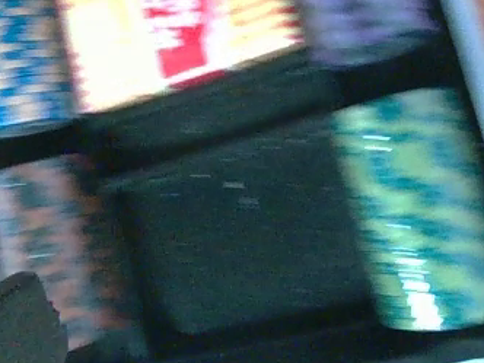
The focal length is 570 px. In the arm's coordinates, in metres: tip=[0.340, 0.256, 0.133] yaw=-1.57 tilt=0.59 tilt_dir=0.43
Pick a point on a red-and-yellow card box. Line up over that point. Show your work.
Red-and-yellow card box: at (194, 8)
Where the gripper would land: (395, 235)
Offset right in the picture ≈ -0.075 m
Offset up in the picture ≈ 0.076 m
Picture right, in the arm's axes = (cos(yaw), sin(yaw)) = (cos(-1.57), sin(-1.57)) = (0.001, -1.000)
Picture up, in the arm's axes = (-sin(yaw), cos(yaw)) = (1.000, 0.001)
Move = offset right · picture right + offset up · picture up = -0.075 · (0.001, -1.000) + 0.076 · (1.000, 0.001) = (0.076, 0.075) m
New position = tip + move = (0.340, 0.256) + (0.076, 0.075) = (0.416, 0.331) m
Length of the move = √(0.076² + 0.075²) = 0.107 m
Lined up before moving (within 0.02 m)? 0.107 ≥ 0.02, so no
